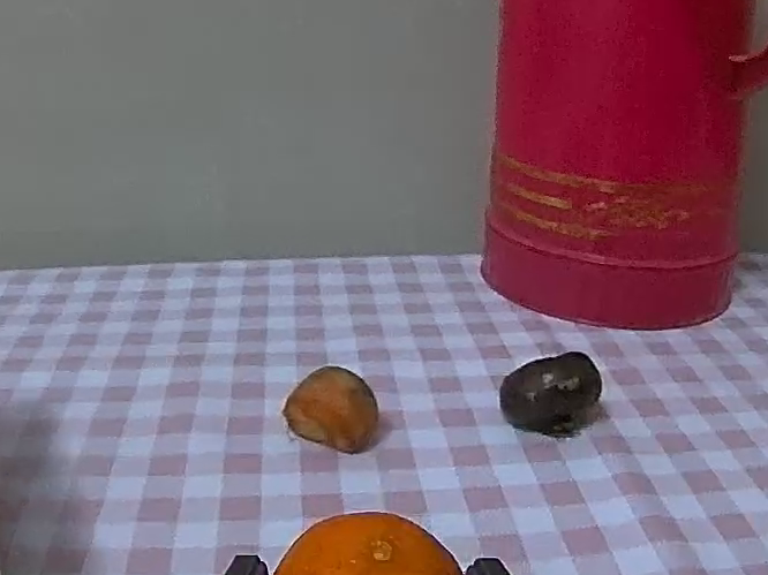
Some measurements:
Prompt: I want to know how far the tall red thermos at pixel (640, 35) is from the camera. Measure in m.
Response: 0.385 meters

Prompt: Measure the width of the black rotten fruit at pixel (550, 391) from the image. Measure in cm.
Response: 4.3 centimeters

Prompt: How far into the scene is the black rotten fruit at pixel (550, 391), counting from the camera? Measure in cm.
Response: 33.6 centimeters

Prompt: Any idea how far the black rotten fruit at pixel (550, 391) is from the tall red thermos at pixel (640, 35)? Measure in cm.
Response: 18.9 centimeters

